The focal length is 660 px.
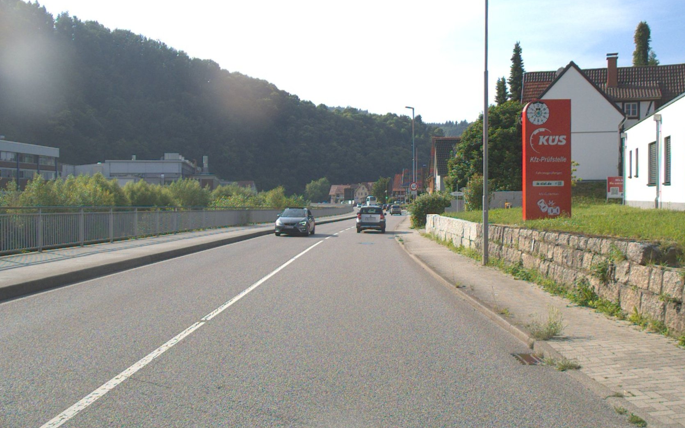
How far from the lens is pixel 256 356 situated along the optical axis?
275 inches

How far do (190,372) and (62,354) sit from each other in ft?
5.28

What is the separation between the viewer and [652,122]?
23.6 m

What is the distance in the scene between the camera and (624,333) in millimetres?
7619

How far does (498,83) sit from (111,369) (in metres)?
68.5

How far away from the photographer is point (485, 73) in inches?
645

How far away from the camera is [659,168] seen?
2218 centimetres

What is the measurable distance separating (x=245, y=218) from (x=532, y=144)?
30107 mm

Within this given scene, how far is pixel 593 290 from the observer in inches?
384

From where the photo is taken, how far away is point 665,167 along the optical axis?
21639 millimetres

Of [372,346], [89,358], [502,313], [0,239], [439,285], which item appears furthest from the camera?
[0,239]

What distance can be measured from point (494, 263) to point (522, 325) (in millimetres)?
8069

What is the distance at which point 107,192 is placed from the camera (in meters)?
80.1

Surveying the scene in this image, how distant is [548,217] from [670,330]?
32.9 ft

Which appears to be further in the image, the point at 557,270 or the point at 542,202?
the point at 542,202

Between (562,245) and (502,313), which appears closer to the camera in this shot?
(502,313)

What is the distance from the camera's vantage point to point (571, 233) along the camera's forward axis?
37.3 ft

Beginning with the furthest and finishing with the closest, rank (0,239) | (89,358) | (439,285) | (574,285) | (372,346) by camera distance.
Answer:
(0,239) > (439,285) > (574,285) > (372,346) > (89,358)

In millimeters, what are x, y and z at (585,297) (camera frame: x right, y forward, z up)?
(3654, 9903, -1188)

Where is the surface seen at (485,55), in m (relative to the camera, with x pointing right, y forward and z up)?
(3.54, 16.27, 3.74)

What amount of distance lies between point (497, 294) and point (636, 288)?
3225 millimetres

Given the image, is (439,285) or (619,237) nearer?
(619,237)

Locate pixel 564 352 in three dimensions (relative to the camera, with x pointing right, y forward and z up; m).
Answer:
(2.29, 6.82, -1.37)
